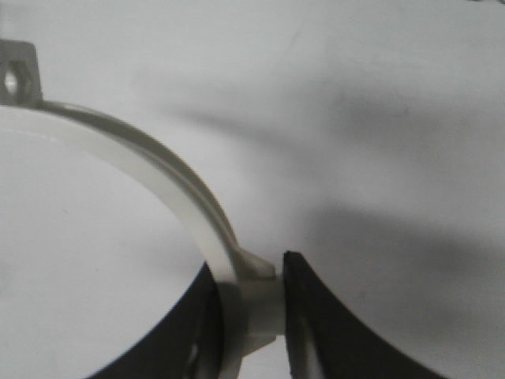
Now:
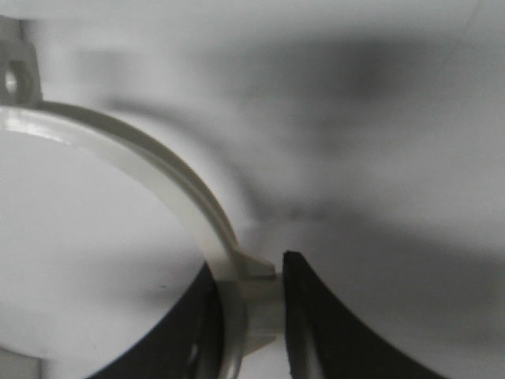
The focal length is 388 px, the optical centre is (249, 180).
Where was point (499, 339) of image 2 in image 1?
hidden
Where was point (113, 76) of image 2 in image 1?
[49, 53]
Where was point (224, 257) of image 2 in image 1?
moved
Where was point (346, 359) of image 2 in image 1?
on the gripper
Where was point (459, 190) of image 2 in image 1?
[282, 169]
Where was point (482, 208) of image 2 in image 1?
[297, 185]
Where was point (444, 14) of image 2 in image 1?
[278, 45]
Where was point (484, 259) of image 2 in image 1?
[297, 222]
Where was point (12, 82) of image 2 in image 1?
moved
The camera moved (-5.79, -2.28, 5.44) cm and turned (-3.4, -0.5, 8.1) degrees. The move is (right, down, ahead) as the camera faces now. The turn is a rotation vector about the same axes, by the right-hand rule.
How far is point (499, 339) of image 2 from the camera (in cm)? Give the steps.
Match in image 1: hidden, so can't triangulate
Estimated depth: about 15.0 cm
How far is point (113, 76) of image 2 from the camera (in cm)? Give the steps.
Match in image 1: (49, 53)
Lens distortion: small
With the camera's turn undone = (49, 53) rotated by (3.4, 0.5, -8.1) degrees = (32, 58)
Disparity in x = 32 - 113 = -81 px
Pixels from centre = 32 - 249 = -217 px
Depth = (focal length * move right - pixels from centre * move ahead) / disparity = (388 * (-5.79) - (-217) * 5.44) / (-81) = (-2246.52 - (-1180.48)) / (-81) = -1066.04 / (-81) = 13.2 cm
